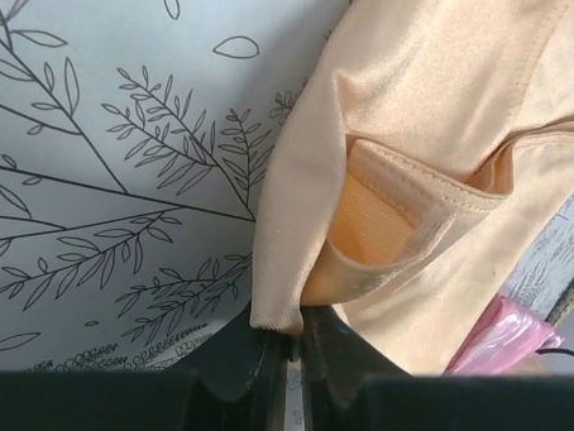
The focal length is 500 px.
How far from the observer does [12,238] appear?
0.091 metres

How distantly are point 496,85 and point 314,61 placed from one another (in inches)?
3.70

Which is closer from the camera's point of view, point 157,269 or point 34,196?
point 34,196

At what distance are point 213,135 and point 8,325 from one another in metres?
0.057

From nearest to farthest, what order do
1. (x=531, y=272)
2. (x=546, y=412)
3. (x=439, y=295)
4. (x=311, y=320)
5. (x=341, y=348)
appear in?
1. (x=546, y=412)
2. (x=341, y=348)
3. (x=311, y=320)
4. (x=439, y=295)
5. (x=531, y=272)

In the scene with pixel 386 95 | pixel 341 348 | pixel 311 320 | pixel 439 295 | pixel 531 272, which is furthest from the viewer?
pixel 531 272

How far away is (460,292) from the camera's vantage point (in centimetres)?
26.0

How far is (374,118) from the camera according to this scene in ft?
0.463

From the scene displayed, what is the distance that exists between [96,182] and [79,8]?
32mm

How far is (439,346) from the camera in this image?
267 mm

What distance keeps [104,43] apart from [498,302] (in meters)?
0.268

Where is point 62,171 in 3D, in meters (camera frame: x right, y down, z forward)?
(-0.041, -0.008, 0.091)

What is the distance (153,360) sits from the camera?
0.446 ft

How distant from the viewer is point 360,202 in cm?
15.0

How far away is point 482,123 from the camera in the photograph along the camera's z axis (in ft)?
0.606

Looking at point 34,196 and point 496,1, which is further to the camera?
point 496,1

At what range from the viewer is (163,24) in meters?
0.090

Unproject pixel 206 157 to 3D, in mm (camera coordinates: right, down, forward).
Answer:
(-18, -13, 112)

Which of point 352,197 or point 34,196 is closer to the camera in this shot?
point 34,196

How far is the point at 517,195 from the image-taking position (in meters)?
0.256

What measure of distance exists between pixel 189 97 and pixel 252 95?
0.64 inches

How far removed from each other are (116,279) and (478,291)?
21.8 centimetres

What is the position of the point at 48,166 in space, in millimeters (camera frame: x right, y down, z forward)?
(-42, -9, 89)
